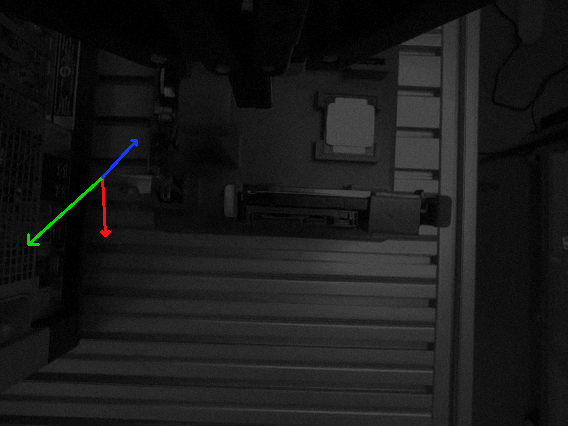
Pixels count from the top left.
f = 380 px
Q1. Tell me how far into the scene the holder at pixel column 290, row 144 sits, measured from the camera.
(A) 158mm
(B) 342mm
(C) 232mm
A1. (B)

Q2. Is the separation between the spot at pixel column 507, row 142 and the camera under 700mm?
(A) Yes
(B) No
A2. (B)

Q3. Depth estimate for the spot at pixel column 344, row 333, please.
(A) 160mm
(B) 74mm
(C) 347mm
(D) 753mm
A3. (C)

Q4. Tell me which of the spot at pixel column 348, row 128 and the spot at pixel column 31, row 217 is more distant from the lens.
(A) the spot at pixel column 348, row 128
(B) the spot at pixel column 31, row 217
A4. (A)

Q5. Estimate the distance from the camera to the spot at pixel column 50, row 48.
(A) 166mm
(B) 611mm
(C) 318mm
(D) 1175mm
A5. (C)

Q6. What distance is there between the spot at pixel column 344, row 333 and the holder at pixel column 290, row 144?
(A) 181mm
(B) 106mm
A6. (A)

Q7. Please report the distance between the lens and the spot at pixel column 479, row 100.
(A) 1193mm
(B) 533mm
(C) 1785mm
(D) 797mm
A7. (A)

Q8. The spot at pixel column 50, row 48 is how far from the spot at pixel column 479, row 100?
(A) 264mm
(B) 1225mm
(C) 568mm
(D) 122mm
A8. (B)

